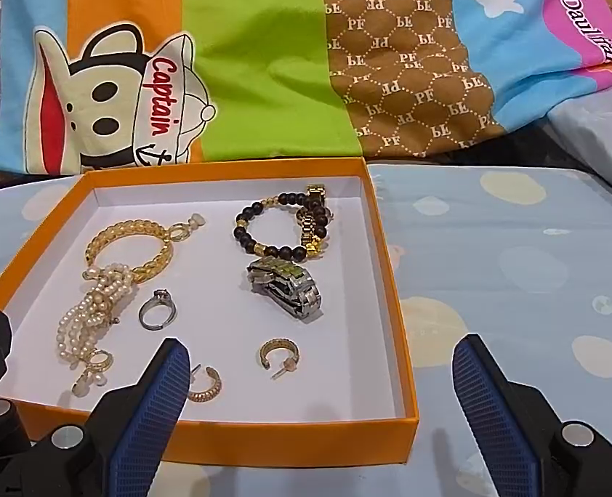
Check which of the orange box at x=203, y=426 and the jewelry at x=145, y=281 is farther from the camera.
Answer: jewelry
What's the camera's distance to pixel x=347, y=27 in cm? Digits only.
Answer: 42.0
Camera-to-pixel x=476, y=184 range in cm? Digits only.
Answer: 32.6
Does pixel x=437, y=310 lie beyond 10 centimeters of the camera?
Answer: Yep
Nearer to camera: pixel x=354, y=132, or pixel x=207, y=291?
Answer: pixel x=207, y=291
